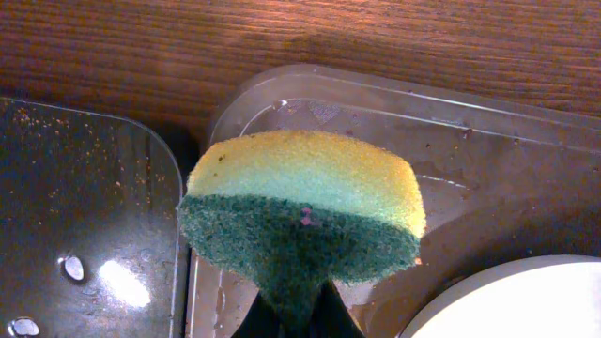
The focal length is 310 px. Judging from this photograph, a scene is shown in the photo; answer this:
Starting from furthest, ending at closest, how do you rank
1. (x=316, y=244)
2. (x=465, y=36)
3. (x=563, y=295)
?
(x=563, y=295)
(x=465, y=36)
(x=316, y=244)

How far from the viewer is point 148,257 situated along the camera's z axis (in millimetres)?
175

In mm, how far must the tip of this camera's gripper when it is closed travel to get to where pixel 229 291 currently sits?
102

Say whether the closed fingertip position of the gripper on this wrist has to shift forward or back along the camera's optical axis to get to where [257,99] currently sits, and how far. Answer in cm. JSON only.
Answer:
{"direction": "forward", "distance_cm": 4.8}

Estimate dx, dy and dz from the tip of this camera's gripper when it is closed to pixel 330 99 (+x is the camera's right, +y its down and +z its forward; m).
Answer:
(0.015, -0.067, 0.052)

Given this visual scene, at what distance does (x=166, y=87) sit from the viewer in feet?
0.496

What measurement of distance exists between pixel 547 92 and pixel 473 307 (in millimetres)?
118

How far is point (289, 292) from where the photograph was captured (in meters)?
0.073

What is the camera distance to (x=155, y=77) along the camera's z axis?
0.150m

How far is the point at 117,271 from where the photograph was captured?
178 mm

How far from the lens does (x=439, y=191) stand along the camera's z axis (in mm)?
158

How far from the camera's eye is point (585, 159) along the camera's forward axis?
14.9 cm

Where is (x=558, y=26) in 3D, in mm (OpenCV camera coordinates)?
(116, -65, 137)

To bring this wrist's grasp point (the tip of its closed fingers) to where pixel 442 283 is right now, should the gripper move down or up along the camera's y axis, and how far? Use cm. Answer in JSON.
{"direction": "down", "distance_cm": 3.1}

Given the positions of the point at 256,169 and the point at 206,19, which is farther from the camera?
the point at 206,19

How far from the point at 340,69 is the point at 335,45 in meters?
0.011

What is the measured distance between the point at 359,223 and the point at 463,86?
0.112m

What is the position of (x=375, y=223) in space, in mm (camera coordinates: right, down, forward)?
(17, 12, 69)

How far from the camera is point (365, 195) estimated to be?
0.231ft

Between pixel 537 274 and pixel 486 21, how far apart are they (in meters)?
0.131

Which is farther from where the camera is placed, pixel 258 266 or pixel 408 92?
pixel 408 92

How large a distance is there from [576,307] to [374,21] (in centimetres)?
18.6

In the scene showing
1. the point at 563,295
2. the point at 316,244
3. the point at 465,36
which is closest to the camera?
the point at 316,244

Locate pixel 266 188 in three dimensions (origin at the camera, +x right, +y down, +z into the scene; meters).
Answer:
(-0.008, 0.004, 0.070)

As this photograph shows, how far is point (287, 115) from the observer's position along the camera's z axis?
145 mm

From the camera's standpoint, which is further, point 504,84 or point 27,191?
point 27,191

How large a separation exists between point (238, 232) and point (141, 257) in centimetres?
13.3
